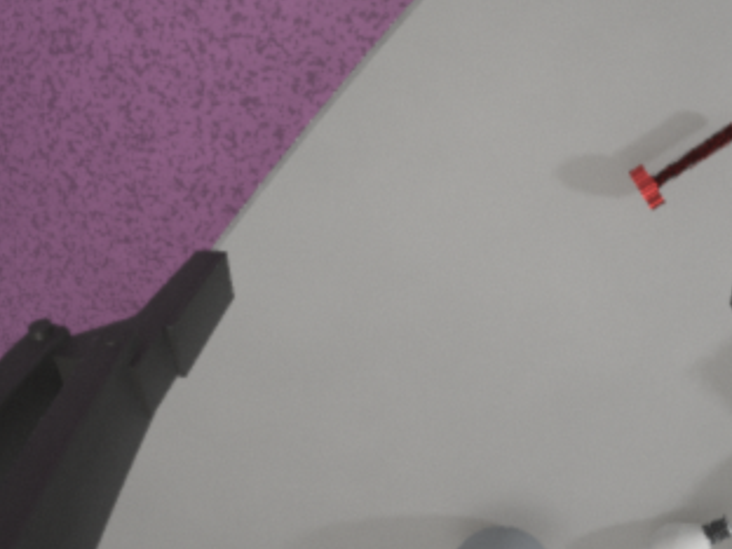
At what distance from the camera does the bulb at <686, 545> appear? No need to be exact. Answer in a sentence.
Answer: The image puts the bulb at <686, 545> at a depth of 0.26 m.
Work out which of the spot at <85, 66> and the bolt at <679, 165> is closer to the camera. Answer in a sentence.
Answer: Measured from the camera, the closer of the spot at <85, 66> and the bolt at <679, 165> is the bolt at <679, 165>.
For this image, determine the depth of the spot at <568, 465>. No need to be exact. Answer in a sentence.
Answer: From the lens, the spot at <568, 465> is about 0.26 m away.
Say the depth of the spot at <324, 87>. No need to be exact. Answer in a sentence.
Answer: From the lens, the spot at <324, 87> is about 0.98 m away.
From the camera, how far is the spot at <730, 66>? No need to be exact. Answer in a sentence.
Answer: The camera sees the spot at <730, 66> at a depth of 0.17 m.
How far is the spot at <705, 174> from where the picture was taken? No need to be exact. Answer in a sentence.
Answer: Along the camera's viewing axis, the spot at <705, 174> is 0.19 m out.
How far are the spot at <324, 87> and the bulb at <686, 545> from each other? No need to be exact. Reply in plain English.
Answer: Straight-line distance, the spot at <324, 87> to the bulb at <686, 545>: 0.86 m.
